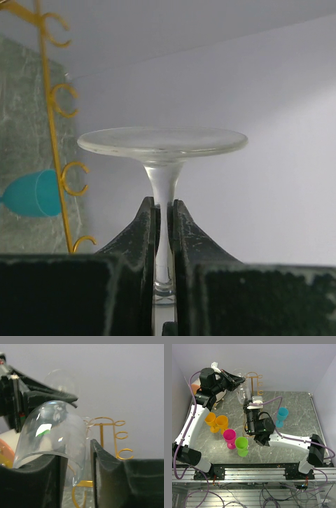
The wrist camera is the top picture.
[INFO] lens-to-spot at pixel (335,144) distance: 0.712m
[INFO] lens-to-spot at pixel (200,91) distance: 0.793m
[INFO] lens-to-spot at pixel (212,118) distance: 0.786m
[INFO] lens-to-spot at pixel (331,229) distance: 0.728m
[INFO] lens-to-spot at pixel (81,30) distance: 0.647m
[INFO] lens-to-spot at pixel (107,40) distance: 0.705m
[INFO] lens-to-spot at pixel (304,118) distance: 0.723m
